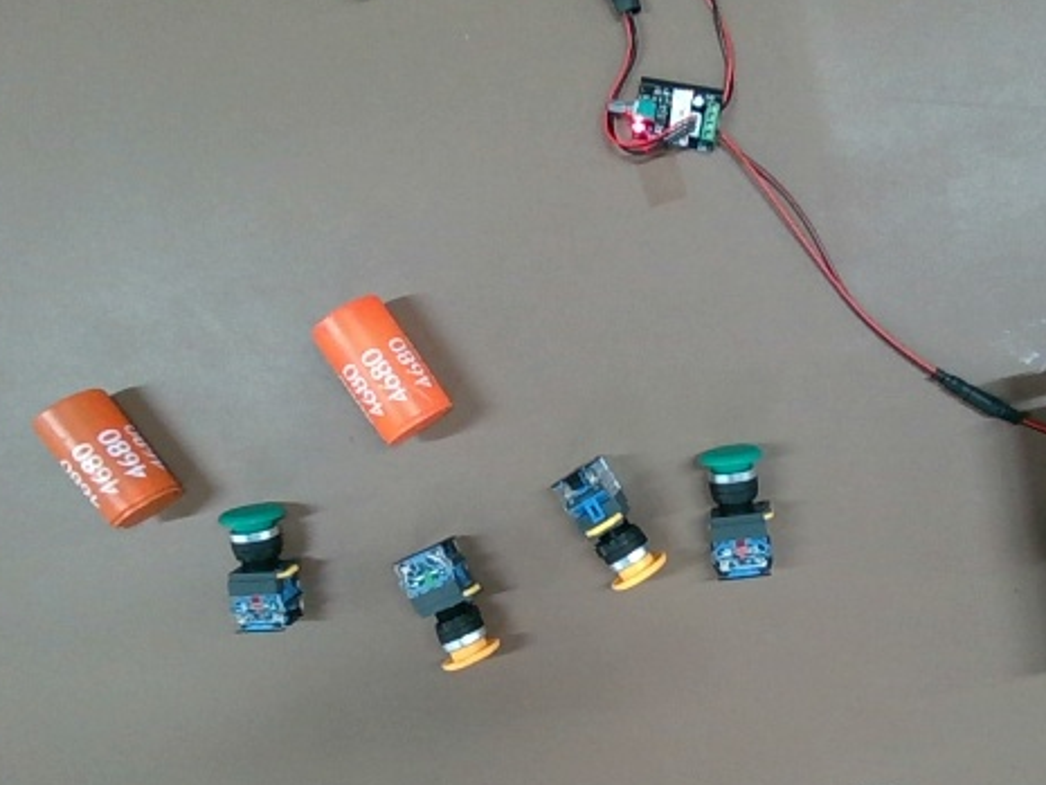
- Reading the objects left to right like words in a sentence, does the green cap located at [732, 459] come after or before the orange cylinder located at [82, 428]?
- after
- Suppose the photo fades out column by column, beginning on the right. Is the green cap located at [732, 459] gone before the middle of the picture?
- yes
